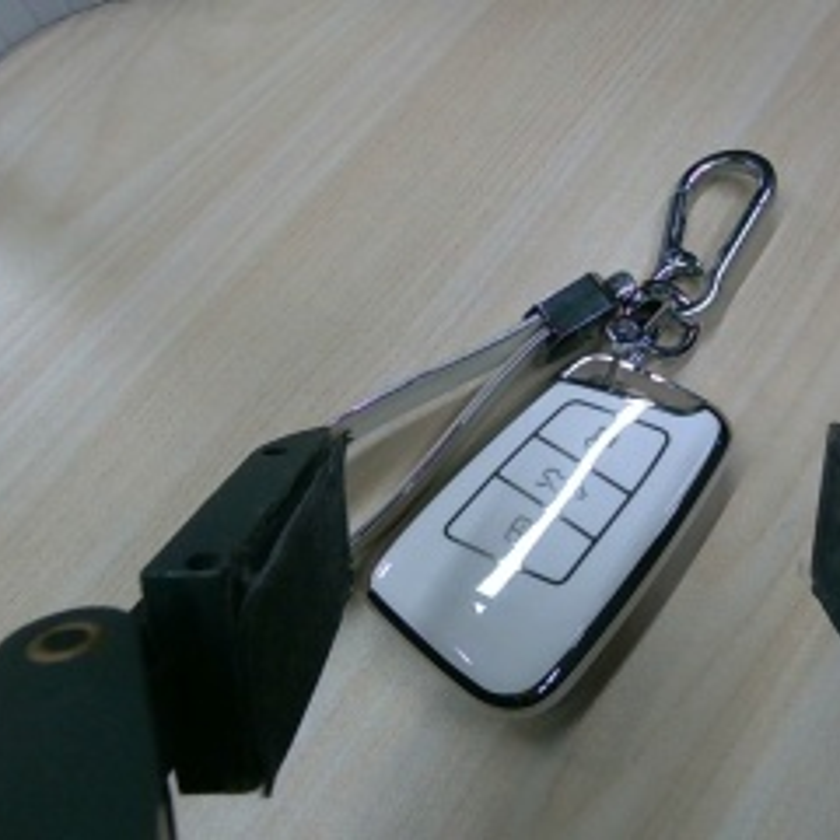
- If this photo were flipped left to right, which half would the carabiner clip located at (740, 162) appear in, right or left?
- left
- Suppose a robot must pull the carabiner clip, not push it, so it ends up further off-centre in the image. Which side of the carabiner clip should the gripper hold, right or left?
- right
- In standard image coordinates, where y grows downward, which of the silver key fob or the carabiner clip has the smaller y value?
- the carabiner clip
